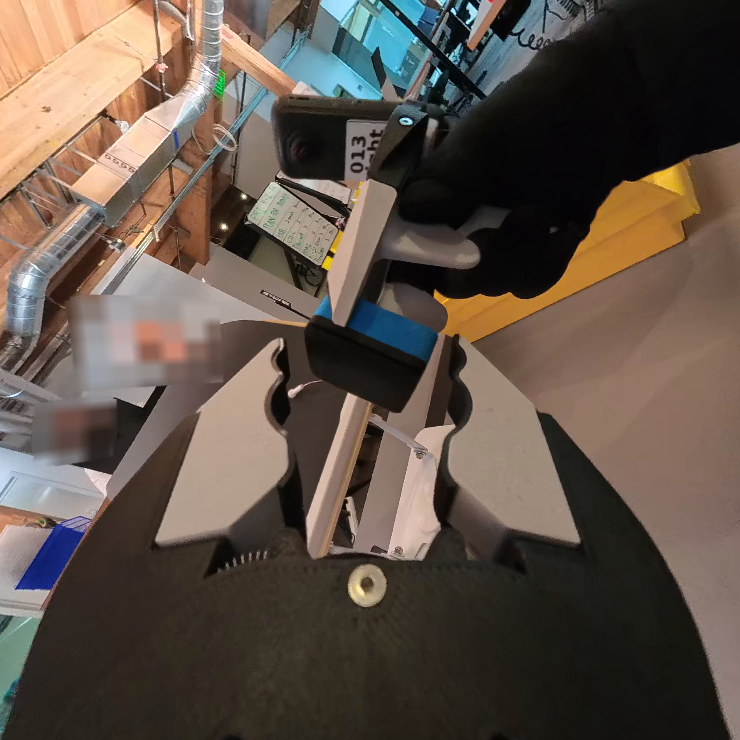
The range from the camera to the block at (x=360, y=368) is 12.9 centimetres.
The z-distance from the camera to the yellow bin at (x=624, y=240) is 28.3 centimetres.
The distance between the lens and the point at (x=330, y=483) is 29.4 centimetres.
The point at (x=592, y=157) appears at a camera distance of 15.0 centimetres.
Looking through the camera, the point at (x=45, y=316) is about 324.9 centimetres away.
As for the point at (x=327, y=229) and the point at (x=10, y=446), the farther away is the point at (x=10, y=446).
